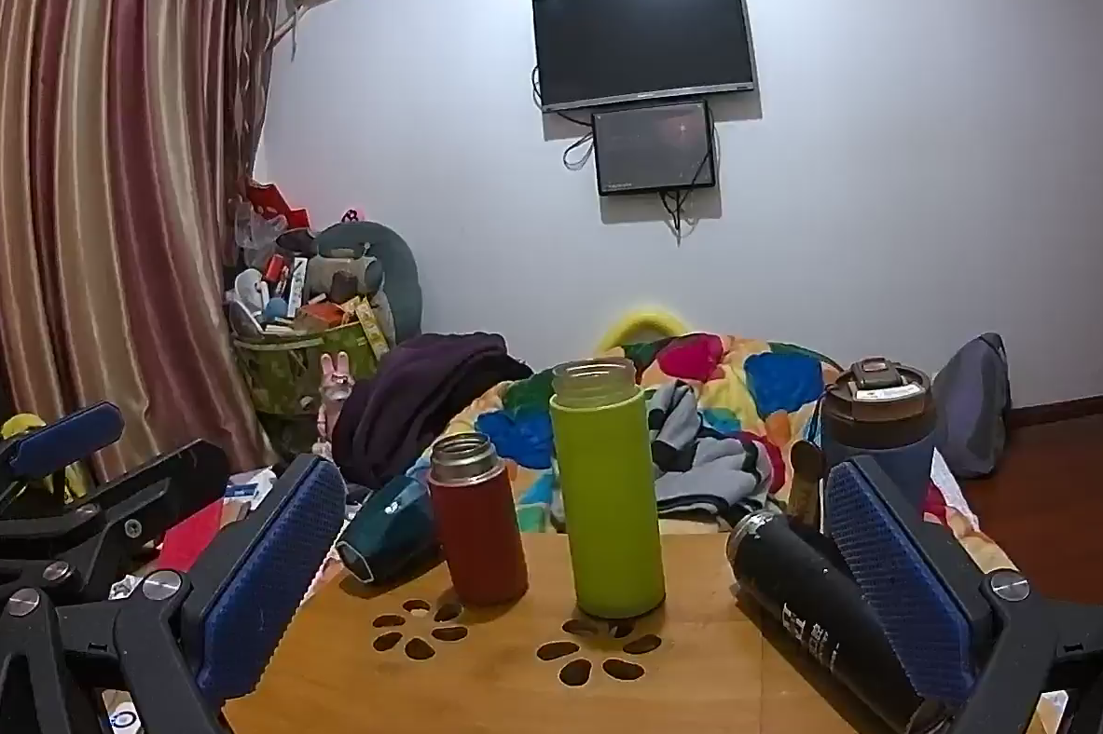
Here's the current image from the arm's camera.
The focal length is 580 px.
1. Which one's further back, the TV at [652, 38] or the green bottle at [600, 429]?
the TV
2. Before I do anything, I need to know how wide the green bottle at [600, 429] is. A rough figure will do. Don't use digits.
sixty millimetres
